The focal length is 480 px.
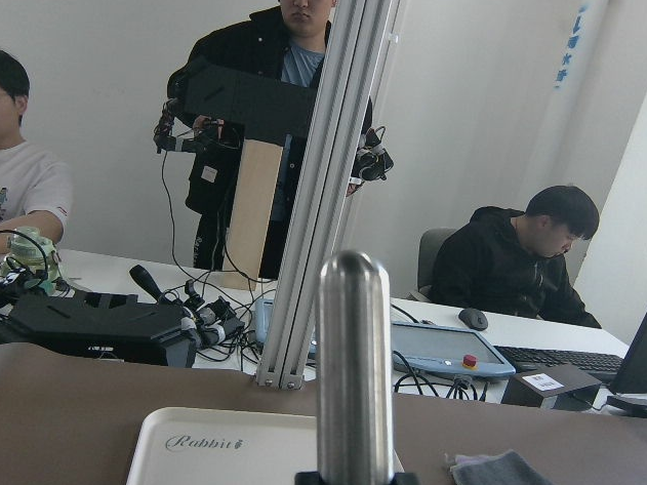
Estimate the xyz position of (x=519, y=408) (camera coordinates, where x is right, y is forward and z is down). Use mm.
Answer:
(325, 789, 276)

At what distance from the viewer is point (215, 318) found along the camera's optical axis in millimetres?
1010

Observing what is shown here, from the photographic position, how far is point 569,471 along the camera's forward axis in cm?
65.3

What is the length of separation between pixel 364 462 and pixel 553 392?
3.218ft

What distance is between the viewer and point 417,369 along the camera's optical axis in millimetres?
1025

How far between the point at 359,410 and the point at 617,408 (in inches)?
44.25

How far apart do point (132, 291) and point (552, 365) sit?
40.73 inches

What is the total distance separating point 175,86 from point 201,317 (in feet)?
1.985

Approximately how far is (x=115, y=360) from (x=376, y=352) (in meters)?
0.680

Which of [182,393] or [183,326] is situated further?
[183,326]

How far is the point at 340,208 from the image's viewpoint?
2.086 feet

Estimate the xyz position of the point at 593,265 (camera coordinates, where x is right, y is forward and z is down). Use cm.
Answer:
(121.3, 214.2, 10.2)

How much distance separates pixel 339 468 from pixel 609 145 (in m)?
2.379

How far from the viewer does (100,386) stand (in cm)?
60.7

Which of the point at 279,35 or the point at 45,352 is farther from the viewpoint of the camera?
the point at 279,35

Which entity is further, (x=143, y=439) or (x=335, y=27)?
(x=335, y=27)

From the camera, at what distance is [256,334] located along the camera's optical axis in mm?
1010

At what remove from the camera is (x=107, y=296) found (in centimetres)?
80.6

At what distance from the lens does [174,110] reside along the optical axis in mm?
1253

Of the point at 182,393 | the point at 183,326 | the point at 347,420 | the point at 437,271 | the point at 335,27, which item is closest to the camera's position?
the point at 347,420

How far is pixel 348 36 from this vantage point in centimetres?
57.9

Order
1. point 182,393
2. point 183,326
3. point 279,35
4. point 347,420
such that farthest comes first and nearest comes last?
point 279,35 → point 183,326 → point 182,393 → point 347,420

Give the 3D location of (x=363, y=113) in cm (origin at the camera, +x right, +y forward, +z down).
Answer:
(5.1, 60.7, -16.4)
